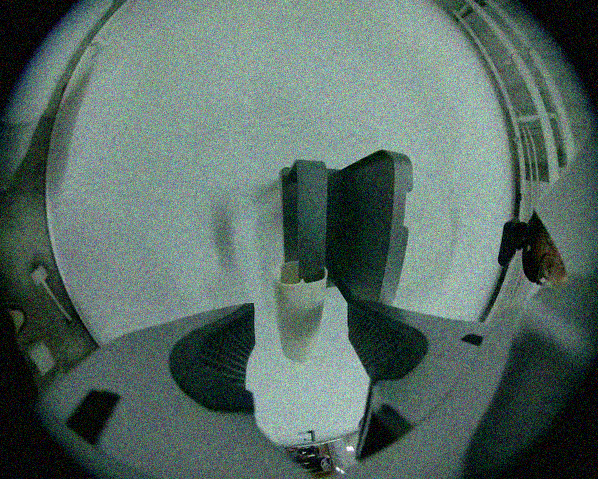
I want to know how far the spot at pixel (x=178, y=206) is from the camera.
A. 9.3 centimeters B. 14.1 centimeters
B.
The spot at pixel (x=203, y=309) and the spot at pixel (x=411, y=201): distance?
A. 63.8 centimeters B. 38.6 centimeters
B.
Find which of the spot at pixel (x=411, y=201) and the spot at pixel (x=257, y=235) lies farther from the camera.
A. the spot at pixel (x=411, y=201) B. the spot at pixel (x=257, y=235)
A.
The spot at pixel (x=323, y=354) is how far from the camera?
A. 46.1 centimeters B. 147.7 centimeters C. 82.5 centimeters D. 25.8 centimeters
D.
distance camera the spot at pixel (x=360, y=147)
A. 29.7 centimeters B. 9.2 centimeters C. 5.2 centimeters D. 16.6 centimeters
D.
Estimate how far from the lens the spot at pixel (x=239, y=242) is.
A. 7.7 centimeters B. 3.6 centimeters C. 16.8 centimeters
C.
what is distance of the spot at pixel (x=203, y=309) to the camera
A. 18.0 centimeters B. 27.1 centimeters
A.
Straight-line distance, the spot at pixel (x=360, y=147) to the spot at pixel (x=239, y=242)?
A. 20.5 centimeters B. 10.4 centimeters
A.
